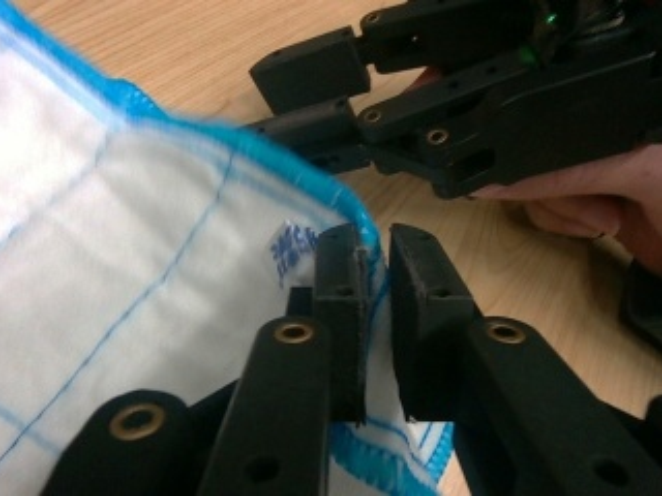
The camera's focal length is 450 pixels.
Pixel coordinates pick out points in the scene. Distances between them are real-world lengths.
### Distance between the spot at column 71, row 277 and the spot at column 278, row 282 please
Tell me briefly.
Around 6.1 cm.

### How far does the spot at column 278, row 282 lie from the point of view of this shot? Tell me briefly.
Looks like 14.0 cm.

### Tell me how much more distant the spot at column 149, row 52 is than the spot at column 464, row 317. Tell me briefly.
The gap is 11.5 cm.

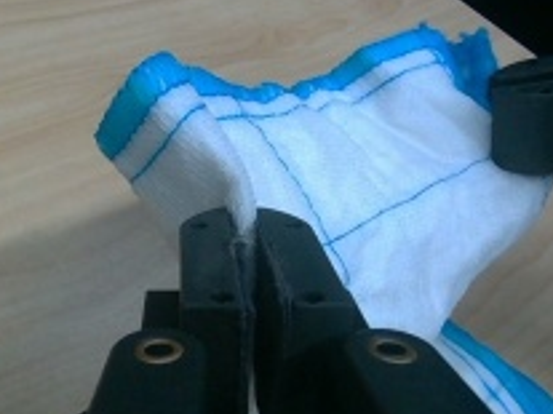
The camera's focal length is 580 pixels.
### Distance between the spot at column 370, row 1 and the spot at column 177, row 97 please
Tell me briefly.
Around 33.3 cm.

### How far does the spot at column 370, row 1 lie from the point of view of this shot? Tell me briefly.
Looks like 40.2 cm.

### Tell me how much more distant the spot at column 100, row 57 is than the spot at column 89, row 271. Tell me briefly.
The gap is 7.6 cm.

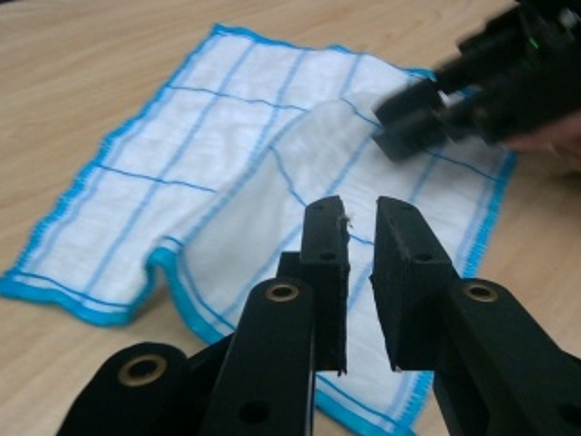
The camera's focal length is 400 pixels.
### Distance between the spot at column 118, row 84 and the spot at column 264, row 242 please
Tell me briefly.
Around 18.7 cm.

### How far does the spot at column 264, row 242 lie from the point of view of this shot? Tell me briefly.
Looks like 21.7 cm.

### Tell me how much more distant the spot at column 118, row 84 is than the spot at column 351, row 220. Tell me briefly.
The gap is 8.1 cm.

